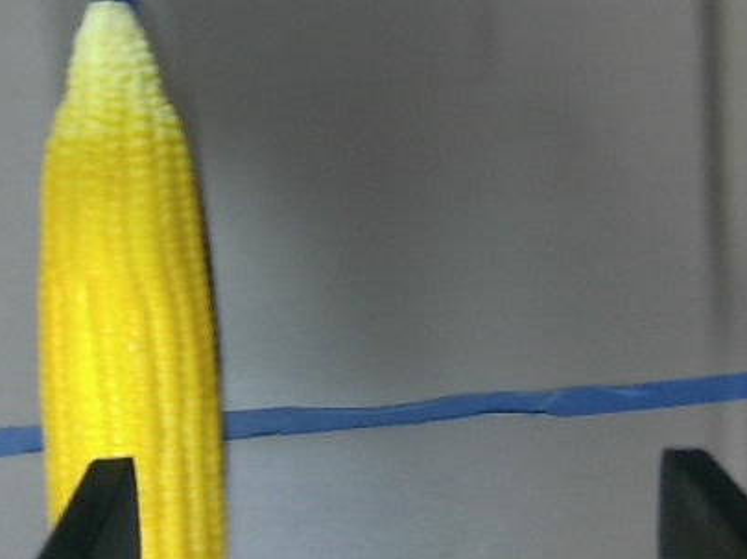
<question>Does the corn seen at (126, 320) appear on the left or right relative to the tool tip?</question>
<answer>left</answer>
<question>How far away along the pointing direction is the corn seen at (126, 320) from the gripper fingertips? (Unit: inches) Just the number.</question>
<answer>3.2</answer>
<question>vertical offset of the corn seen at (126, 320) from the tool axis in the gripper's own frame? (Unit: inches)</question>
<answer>up: 0.2</answer>
